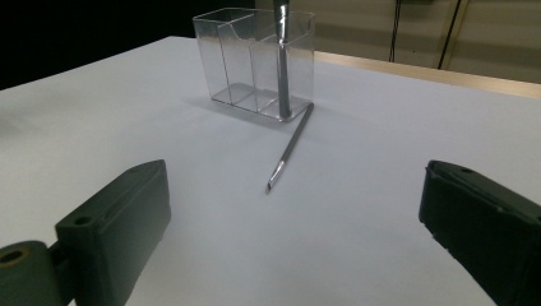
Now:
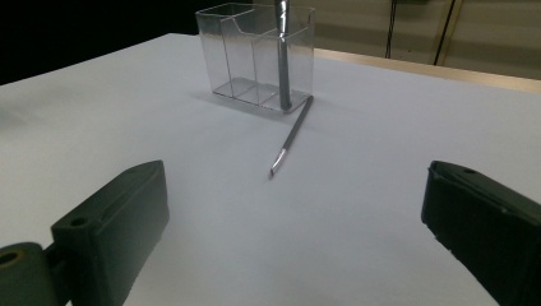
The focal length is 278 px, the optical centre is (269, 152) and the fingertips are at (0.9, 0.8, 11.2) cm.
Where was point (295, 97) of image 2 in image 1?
[295, 105]
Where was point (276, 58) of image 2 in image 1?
[275, 64]
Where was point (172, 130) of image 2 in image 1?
[169, 138]
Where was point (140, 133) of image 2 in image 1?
[138, 140]
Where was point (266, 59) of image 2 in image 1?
[264, 65]
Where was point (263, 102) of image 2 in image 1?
[262, 110]
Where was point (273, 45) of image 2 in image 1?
[272, 51]
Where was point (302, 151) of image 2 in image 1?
[302, 158]
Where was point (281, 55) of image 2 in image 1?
[280, 62]
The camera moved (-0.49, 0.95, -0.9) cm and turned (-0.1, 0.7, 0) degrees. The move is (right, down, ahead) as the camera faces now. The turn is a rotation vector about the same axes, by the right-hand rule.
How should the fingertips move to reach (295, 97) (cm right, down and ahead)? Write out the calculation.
Same point in image 1: (295, 105)
Lens distortion: small
Without the rotation = (295, 105) rotated by (0.1, -0.7, 0) degrees = (292, 105)
Parallax in y = 105 - 97 = 8 px, too small to triangulate
Estimated depth ≈ 30.9 cm
Right of the camera = (x - centre x) × depth / focal length = (295 - 269) × 30.9 / 278 = 2.9 cm
Down from the camera = (y - centre y) × depth / focal length = (97 - 152) × 30.9 / 278 = -6.1 cm
Offset = (right, down, depth) - fingertips = (2.9, -6.1, 30.9) - (0.9, 0.8, 11.2) = (2.0, -6.9, 19.7) cm
Between the fingers? no
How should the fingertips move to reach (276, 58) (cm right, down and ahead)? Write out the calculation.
Same point in image 1: (275, 64)
Lens distortion: small
Without the rotation = (275, 64) rotated by (0.1, -0.7, 0) degrees = (272, 63)
Parallax in y = 63 - 58 = 5 px, too small to triangulate
Estimated depth ≈ 27.8 cm
Right of the camera = (x - centre x) × depth / focal length = (276 - 269) × 27.8 / 278 = 0.7 cm
Down from the camera = (y - centre y) × depth / focal length = (58 - 152) × 27.8 / 278 = -9.4 cm
Offset = (right, down, depth) - fingertips = (0.7, -9.4, 27.8) - (0.9, 0.8, 11.2) = (-0.2, -10.2, 16.6) cm
Between the fingers? no
